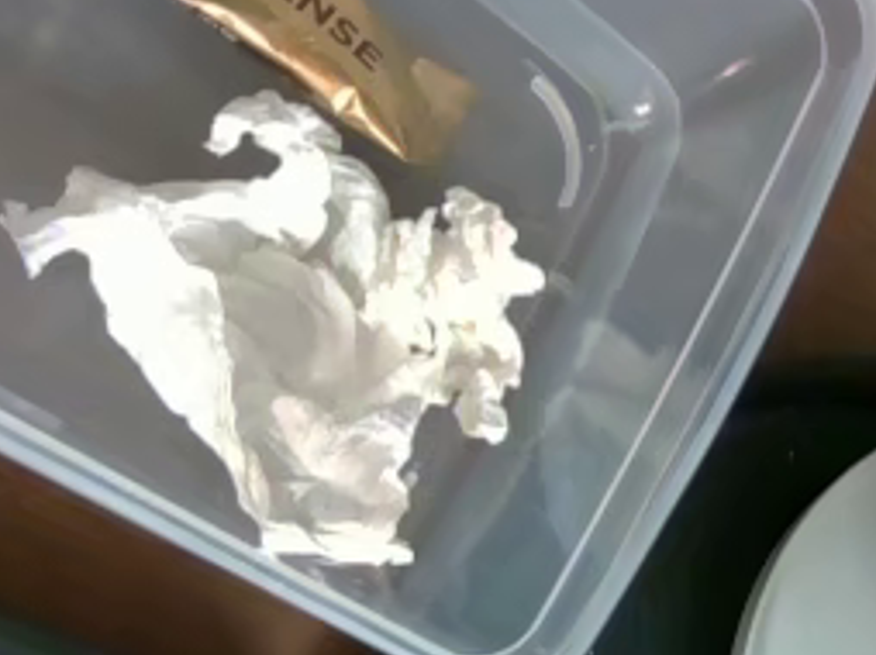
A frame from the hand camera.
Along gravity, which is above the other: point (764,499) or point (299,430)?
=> point (299,430)
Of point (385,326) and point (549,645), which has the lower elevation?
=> point (385,326)
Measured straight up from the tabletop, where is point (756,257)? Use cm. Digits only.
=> 9.7
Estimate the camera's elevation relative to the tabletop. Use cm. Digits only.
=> 30.3
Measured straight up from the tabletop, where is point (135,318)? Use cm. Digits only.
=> 3.2
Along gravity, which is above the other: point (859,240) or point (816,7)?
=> point (816,7)
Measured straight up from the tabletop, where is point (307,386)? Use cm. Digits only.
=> 4.1
